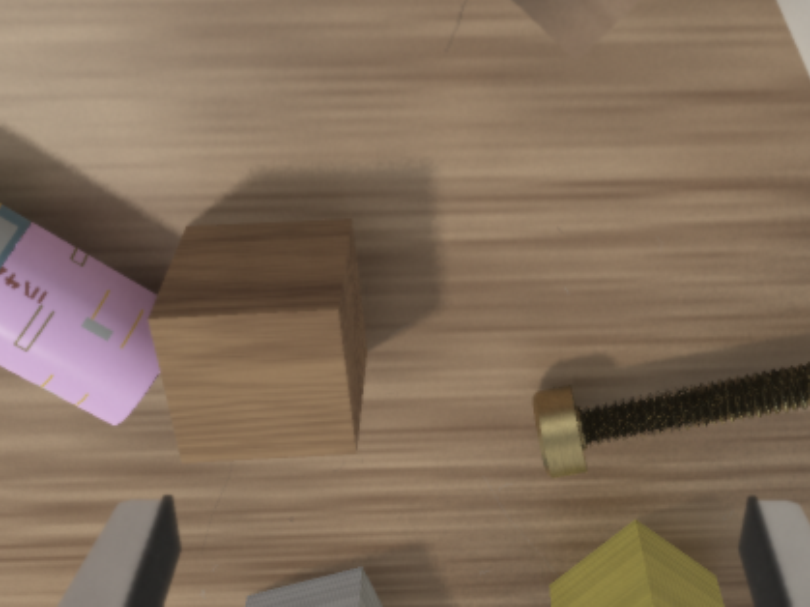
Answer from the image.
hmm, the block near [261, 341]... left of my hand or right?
left
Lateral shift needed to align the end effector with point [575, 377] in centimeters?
2.2 to the right
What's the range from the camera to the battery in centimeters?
19.8
